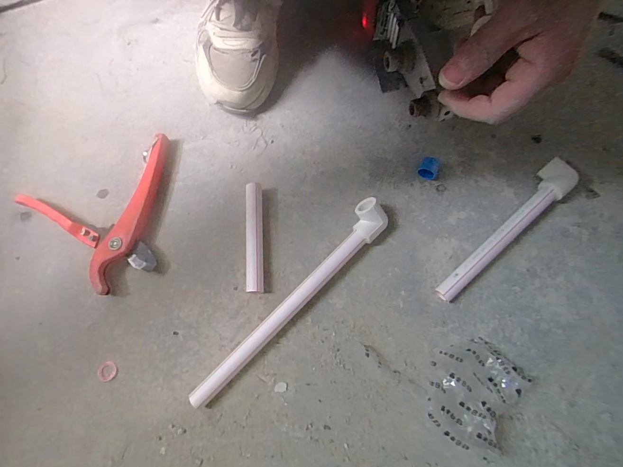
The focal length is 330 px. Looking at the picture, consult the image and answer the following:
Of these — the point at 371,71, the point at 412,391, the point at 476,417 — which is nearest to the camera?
the point at 476,417

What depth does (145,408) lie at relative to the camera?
371 mm

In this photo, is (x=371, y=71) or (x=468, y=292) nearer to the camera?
(x=468, y=292)

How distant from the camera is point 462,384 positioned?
1.159ft

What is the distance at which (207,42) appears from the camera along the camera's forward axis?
17.50 inches

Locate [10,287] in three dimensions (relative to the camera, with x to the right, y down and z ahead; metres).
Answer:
(-0.373, 0.067, 0.414)

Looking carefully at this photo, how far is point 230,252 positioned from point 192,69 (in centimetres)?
28.5

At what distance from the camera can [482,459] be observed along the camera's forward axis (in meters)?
0.35

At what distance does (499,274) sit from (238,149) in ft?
1.26

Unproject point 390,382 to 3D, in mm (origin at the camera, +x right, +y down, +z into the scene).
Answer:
(92, 172, 385)

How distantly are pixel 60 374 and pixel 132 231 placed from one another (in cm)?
17.9

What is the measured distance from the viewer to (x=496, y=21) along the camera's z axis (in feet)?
0.79

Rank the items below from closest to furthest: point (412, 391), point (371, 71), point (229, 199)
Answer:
point (412, 391)
point (229, 199)
point (371, 71)

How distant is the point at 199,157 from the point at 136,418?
0.33 meters

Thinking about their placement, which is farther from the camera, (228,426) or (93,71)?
(93,71)

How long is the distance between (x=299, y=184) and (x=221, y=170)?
0.356 feet

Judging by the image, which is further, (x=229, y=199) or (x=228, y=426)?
(x=229, y=199)

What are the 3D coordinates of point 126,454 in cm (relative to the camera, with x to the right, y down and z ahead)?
(-19.9, 23.7, 35.8)

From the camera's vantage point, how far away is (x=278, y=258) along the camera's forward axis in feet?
1.38

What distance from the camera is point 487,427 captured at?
33.8 centimetres

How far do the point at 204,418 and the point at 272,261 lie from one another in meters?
0.19

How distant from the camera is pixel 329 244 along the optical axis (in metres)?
0.42

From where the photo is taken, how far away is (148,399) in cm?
37.3
